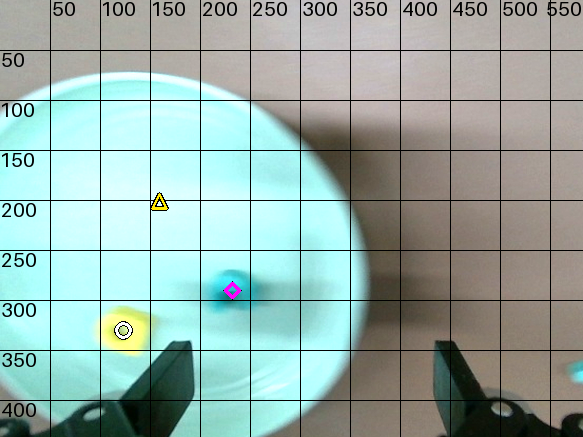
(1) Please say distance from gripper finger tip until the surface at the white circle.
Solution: 12.3 cm.
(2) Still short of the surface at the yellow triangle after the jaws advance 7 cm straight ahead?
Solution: No.
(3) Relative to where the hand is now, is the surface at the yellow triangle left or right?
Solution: Left.
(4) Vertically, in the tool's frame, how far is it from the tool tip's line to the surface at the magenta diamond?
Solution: 0.8 cm up.
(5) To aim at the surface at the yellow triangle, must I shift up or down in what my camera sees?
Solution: Up.
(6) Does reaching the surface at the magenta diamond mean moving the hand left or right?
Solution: Left.
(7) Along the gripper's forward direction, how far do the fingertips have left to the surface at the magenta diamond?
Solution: 5.1 cm.
